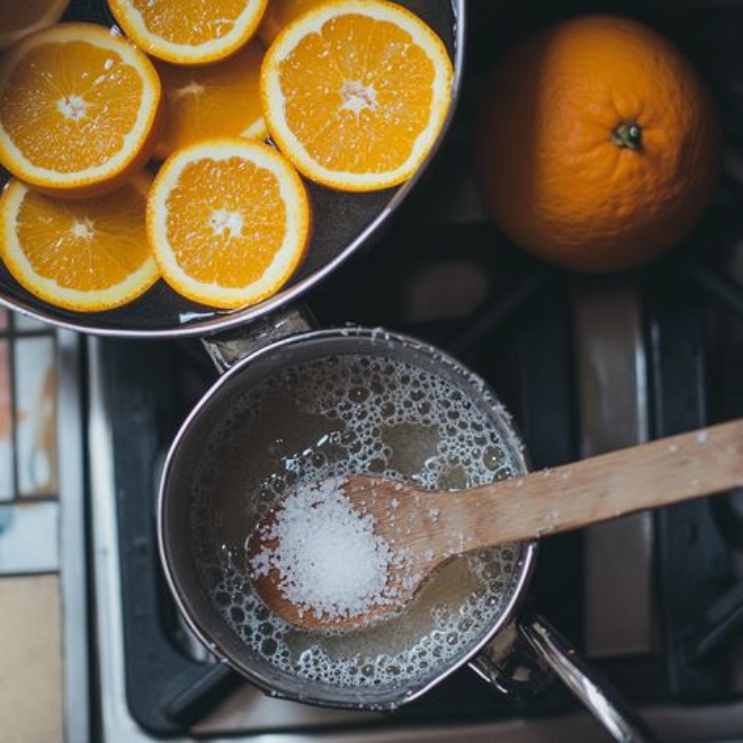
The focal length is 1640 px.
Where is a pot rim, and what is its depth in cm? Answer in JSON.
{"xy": [257, 674], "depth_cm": 59.0}
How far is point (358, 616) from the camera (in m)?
0.608
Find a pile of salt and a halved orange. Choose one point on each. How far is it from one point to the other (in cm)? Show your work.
Pile of salt: at (326, 554), depth ≈ 60.7 cm
Halved orange: at (228, 221), depth ≈ 62.1 cm
Gap across the image ≈ 13.0 cm
Depth gap = 62.1 − 60.7 = 1.4 cm
Straight-line distance = √(gap across the image² + depth gap²) = √(13.0² + 1.4²) = 13.1 cm
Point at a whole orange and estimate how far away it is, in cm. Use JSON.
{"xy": [596, 144], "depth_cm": 59.9}
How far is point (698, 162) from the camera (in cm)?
61.0
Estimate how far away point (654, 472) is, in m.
0.533
